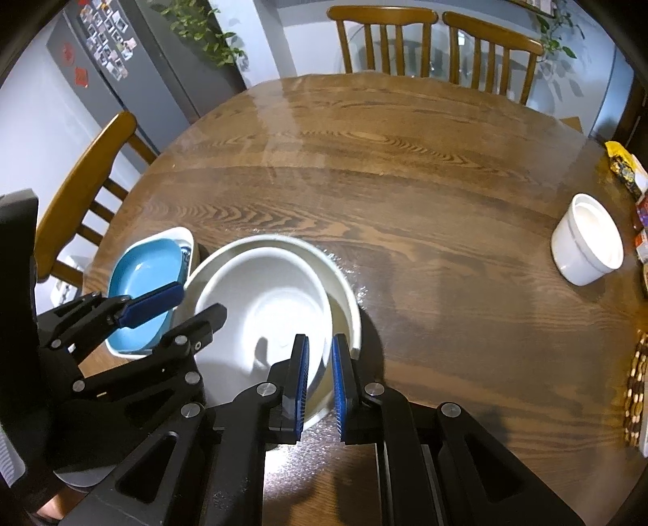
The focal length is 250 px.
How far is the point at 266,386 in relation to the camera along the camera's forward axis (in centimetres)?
8.2

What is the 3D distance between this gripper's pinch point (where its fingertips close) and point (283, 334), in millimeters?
55

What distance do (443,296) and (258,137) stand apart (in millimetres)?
342

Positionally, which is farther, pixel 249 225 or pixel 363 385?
pixel 249 225

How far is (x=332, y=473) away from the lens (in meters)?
0.152

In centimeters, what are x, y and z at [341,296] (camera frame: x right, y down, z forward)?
(1.2, 1.2, 15.7)

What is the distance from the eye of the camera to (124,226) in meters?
0.331

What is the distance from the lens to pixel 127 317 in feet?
0.396

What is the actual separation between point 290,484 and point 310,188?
0.963 feet

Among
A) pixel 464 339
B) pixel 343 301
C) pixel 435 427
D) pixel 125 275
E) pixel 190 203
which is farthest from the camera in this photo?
pixel 190 203

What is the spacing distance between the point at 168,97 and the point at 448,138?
1.141m

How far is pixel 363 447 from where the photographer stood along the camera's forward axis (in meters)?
0.158

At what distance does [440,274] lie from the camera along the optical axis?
202mm

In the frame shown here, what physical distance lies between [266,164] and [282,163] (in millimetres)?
25

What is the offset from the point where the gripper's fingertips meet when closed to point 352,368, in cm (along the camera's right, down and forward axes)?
(1.1, 0.0, -3.3)

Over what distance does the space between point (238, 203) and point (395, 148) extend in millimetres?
206

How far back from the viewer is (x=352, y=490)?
14.2 centimetres

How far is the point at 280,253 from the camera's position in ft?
0.542

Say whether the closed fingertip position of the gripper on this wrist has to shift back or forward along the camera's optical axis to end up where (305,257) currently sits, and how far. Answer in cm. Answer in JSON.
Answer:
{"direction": "forward", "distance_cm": 4.3}

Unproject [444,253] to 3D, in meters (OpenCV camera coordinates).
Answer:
(0.112, -0.022, 0.208)

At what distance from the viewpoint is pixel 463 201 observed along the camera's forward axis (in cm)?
22.7

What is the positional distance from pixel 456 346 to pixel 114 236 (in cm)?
52.2

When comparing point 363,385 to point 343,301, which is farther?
point 343,301

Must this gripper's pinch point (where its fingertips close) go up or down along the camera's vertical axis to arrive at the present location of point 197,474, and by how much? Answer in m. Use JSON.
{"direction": "down", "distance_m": 0.019}

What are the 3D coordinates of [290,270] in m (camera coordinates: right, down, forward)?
(-0.021, -0.005, 0.167)

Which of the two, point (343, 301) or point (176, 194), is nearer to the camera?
point (343, 301)

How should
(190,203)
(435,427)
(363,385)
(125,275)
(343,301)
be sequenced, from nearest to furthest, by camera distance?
(435,427)
(363,385)
(343,301)
(125,275)
(190,203)
